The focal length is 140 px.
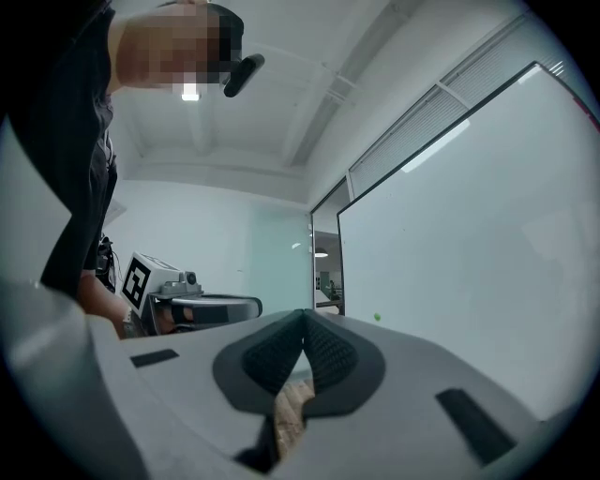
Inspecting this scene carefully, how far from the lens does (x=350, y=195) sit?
1310 millimetres

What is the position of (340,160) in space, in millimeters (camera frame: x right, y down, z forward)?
(452, -918, 1500)

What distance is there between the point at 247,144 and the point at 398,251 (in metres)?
2.78

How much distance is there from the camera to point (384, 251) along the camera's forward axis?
22.01 inches

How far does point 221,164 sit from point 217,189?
64.1 centimetres

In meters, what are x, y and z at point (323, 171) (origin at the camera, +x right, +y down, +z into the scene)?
(0.309, -0.965, 1.875)

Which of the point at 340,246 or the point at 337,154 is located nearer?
the point at 340,246

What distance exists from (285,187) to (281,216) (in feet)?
2.23

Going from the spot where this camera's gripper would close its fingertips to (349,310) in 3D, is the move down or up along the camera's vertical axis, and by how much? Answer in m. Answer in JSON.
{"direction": "down", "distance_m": 0.345}

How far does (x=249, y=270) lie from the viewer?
5.522 ft

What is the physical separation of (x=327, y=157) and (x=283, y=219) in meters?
1.10

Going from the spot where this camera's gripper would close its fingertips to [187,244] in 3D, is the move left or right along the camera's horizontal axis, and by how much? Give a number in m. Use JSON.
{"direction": "left", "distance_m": 1.431}

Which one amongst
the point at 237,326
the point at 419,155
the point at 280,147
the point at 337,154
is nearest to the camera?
the point at 237,326

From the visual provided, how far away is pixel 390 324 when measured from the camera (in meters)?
0.47

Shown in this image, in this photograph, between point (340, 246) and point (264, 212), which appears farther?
point (264, 212)

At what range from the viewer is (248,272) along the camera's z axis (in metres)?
1.67

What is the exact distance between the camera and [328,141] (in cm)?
181.6

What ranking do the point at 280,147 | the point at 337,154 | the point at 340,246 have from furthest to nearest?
1. the point at 280,147
2. the point at 337,154
3. the point at 340,246

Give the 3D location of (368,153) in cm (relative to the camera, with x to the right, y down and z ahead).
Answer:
(61.8, -79.6, 112.1)

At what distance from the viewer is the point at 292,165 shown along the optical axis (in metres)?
2.61

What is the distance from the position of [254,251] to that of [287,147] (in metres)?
1.82

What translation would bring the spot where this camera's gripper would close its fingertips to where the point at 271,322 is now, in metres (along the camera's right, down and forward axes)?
(-0.013, 0.000, -0.024)

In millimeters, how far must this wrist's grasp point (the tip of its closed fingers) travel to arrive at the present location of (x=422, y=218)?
546

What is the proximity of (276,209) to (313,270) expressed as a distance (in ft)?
3.39

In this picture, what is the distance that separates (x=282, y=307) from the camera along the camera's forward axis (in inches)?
66.97

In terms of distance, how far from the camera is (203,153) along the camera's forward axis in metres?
1.93
